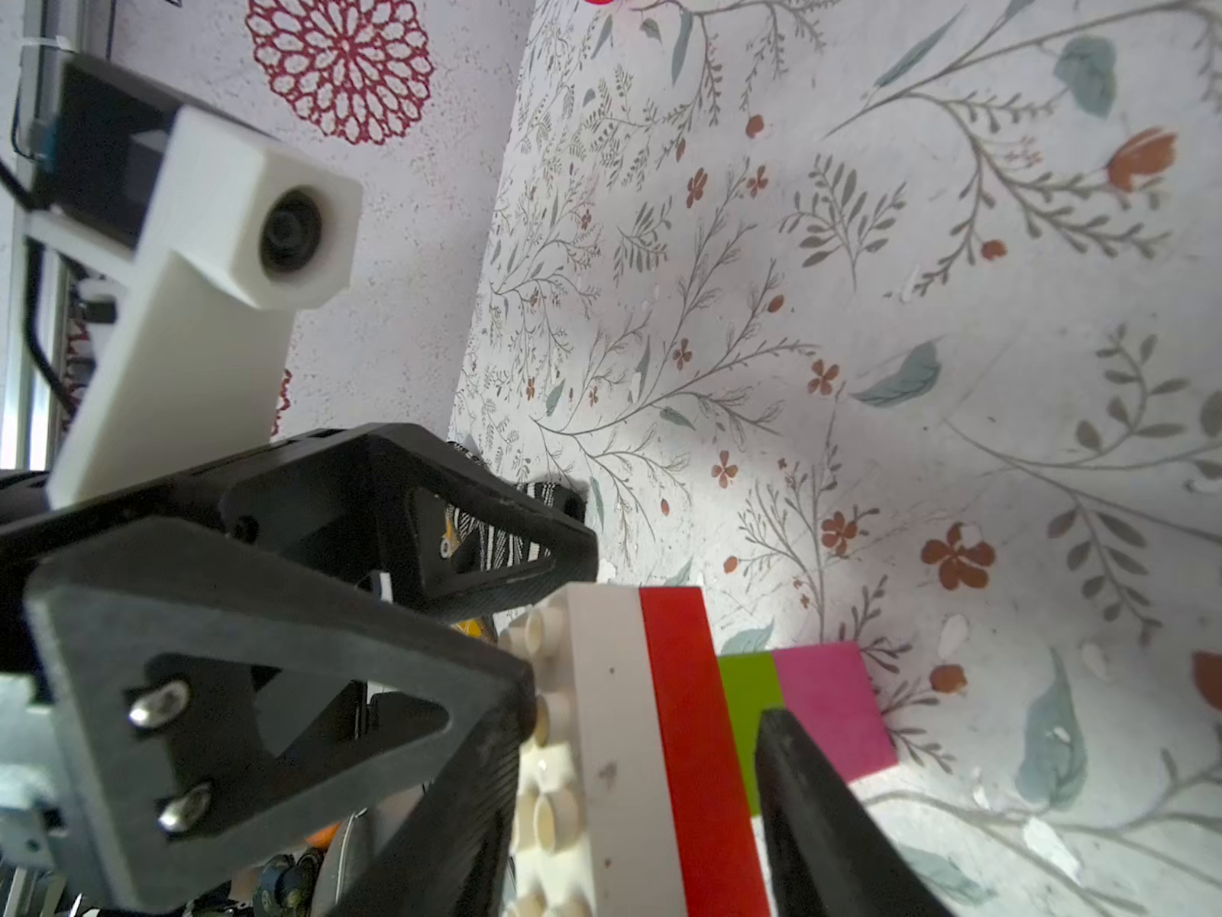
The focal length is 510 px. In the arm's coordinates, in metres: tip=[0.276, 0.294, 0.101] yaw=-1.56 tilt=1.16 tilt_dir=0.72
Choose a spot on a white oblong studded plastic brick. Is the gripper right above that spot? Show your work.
White oblong studded plastic brick: at (557, 810)
Spot straight below the gripper: (907, 702)
Gap right in the picture ≈ -0.010 m
Gap up in the picture ≈ -0.011 m
Picture right, in the arm's axes = (cos(yaw), sin(yaw)) = (cos(-1.56), sin(-1.56)) = (0.011, -1.000)
Picture up, in the arm's axes = (-sin(yaw), cos(yaw)) = (1.000, 0.011)
Move = gap right × picture right + gap up × picture up = -0.010 × (0.011, -1.000) + (-0.011) × (1.000, 0.011) = (-0.011, 0.010) m
Target = tip + move = (0.276, 0.294) + (-0.011, 0.010) = (0.265, 0.304) m
Length of the move = √((-0.011)² + 0.010²) = 0.015 m
Lined up (within 0.02 m)? 0.015 < 0.02, so yes
